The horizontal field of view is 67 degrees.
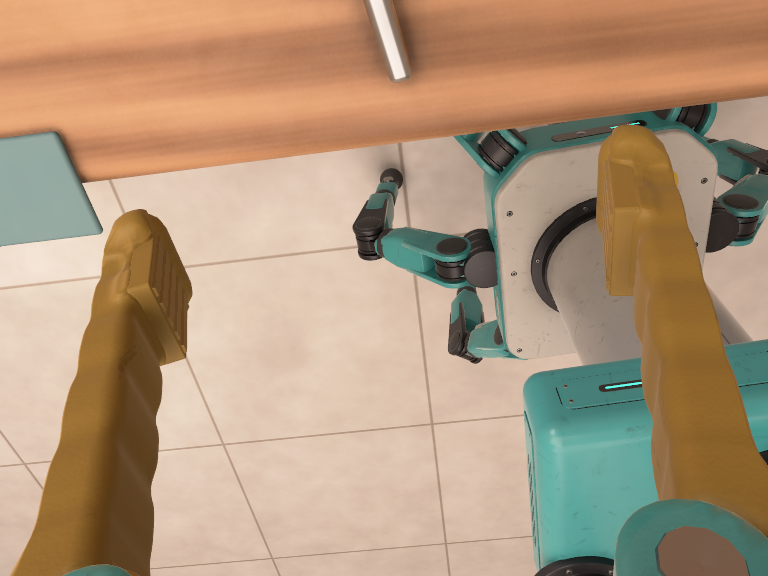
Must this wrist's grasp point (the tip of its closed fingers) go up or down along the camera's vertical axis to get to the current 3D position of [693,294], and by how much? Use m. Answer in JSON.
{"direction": "down", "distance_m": 0.023}

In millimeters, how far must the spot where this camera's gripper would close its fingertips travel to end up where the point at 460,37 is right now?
191

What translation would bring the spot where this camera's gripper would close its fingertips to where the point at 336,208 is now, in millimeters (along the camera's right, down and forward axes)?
(-101, -149, 1072)

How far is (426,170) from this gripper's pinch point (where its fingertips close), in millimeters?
1052

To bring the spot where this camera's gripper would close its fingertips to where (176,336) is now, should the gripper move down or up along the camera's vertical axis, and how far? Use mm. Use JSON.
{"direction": "down", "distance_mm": 34}

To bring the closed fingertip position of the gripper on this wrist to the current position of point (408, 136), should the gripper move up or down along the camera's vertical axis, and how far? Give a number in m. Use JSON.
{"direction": "up", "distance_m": 0.071}

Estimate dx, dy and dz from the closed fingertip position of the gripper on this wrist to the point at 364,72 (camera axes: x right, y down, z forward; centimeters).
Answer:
(-1.0, -10.1, 15.5)

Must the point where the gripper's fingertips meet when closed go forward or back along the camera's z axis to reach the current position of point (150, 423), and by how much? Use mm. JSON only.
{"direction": "back", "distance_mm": 50}

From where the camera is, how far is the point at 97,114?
13.47 inches

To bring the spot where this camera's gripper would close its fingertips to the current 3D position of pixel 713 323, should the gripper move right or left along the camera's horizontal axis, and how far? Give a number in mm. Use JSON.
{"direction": "right", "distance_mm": 57}

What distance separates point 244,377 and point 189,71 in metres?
1.27

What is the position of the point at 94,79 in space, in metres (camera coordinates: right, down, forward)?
(-0.164, -0.118, 0.331)

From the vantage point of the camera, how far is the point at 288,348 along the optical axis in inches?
57.90

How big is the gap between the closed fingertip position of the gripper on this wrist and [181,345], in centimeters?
6.8

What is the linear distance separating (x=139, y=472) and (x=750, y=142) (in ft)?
4.47

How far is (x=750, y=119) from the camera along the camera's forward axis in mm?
1149

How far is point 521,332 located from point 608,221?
0.80 meters

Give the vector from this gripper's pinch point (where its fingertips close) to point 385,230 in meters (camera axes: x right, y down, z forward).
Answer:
(0.003, -0.074, 0.790)

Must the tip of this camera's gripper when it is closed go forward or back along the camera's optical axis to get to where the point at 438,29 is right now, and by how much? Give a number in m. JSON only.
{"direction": "forward", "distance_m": 0.143}

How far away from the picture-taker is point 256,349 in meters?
1.47
